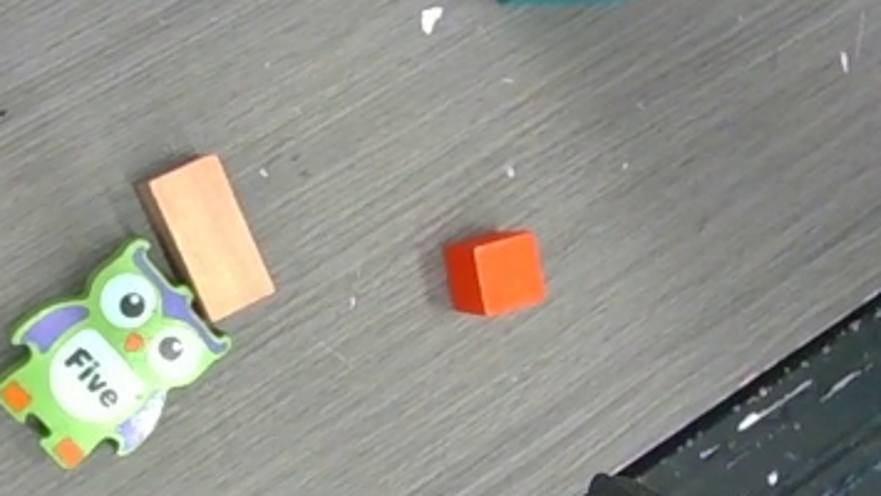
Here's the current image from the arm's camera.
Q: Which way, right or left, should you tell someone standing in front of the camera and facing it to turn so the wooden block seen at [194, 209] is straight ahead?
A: right
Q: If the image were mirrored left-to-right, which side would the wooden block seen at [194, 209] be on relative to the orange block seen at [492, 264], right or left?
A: right
